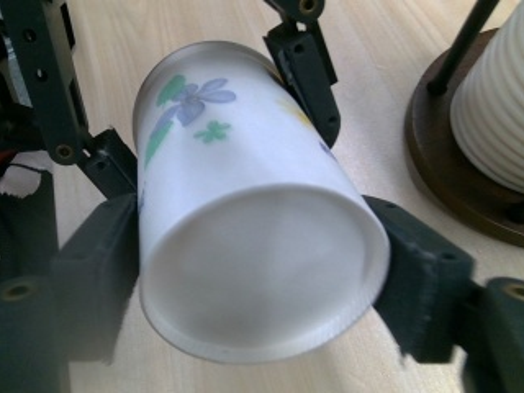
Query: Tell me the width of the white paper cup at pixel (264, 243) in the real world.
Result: 0.044 m
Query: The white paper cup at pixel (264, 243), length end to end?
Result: 0.084 m
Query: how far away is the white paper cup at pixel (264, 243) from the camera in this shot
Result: 0.062 m
